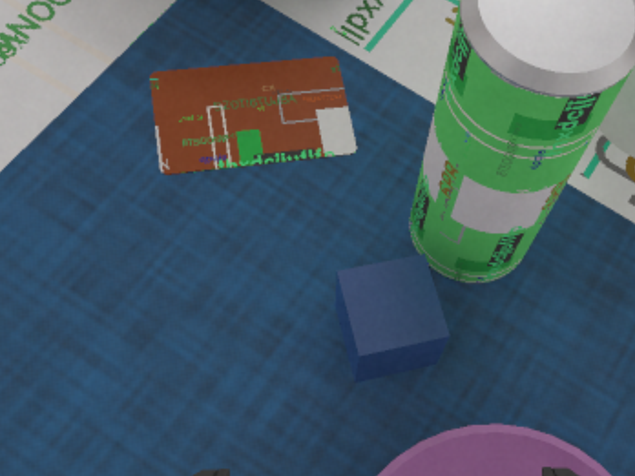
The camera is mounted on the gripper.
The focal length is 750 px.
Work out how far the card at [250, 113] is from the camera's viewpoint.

35.5cm or so.

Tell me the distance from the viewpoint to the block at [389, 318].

Roughly 27.4cm.

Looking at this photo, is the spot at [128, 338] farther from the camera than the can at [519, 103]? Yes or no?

Yes.

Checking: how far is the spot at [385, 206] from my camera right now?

Estimated at 33.4cm.

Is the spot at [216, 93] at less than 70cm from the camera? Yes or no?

Yes.

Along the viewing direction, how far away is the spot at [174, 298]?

31.5cm or so.

